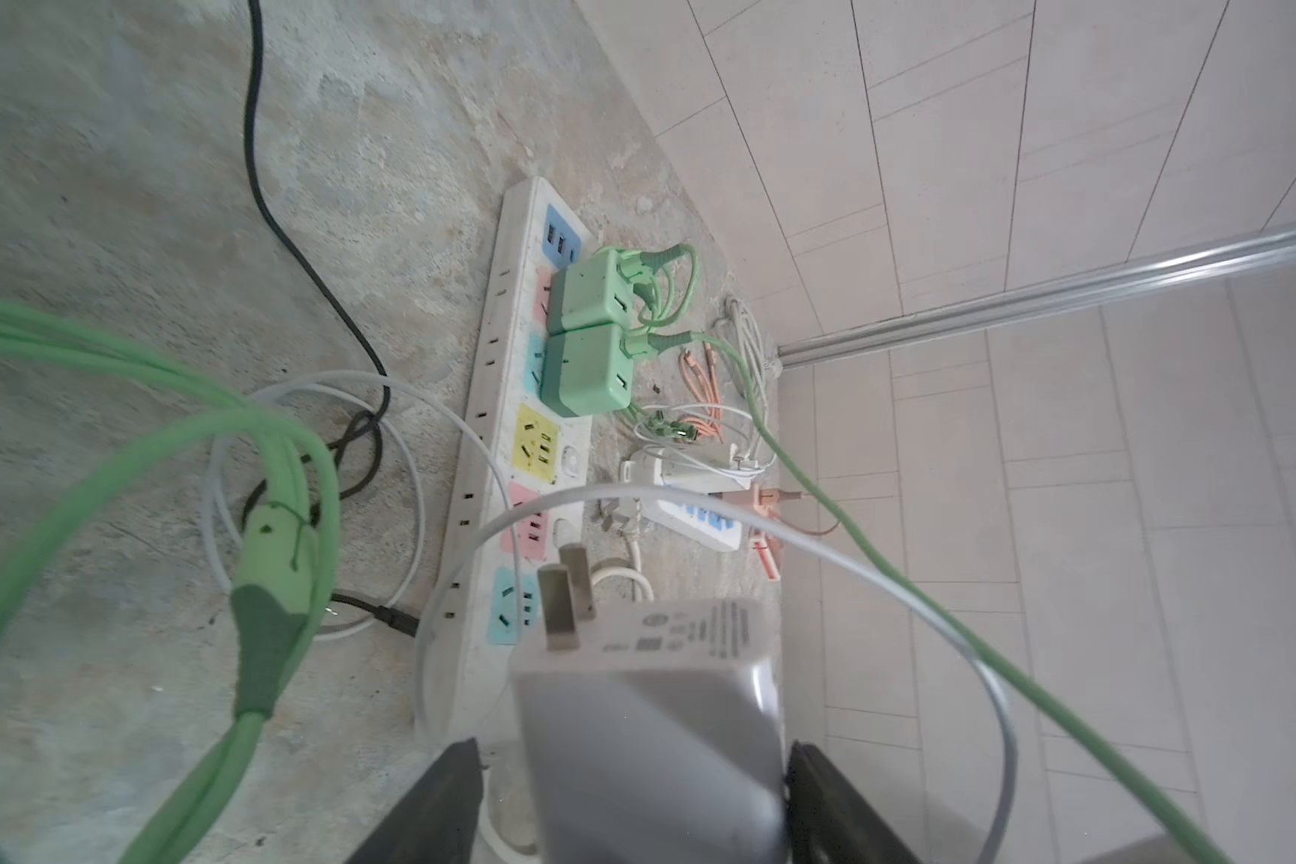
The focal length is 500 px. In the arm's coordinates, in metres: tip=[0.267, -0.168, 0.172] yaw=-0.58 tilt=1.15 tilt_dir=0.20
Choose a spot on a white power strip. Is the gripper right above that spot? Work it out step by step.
White power strip: pixel (537, 444)
Going straight down, the gripper lands at: (626, 769)
Error right in the picture ≈ 0.118 m, ignoring height (the point only appears left of the landing spot because of the viewpoint)
Error up in the picture ≈ 0.111 m
Picture right, in the arm's axes = (cos(yaw), sin(yaw)) = (cos(-0.58), sin(-0.58)) = (0.836, -0.548)
Picture up, in the arm's axes = (-sin(yaw), cos(yaw)) = (0.548, 0.836)
Move = error right · picture right + error up · picture up = 0.118 · (0.836, -0.548) + 0.111 · (0.548, 0.836) = (0.159, 0.028) m
Target = tip + move = (0.267, -0.168) + (0.159, 0.028) = (0.426, -0.140) m
Length of the move = √(0.159² + 0.028²) = 0.161 m
Lined up (within 0.02 m)? 0.161 ≥ 0.02, so no
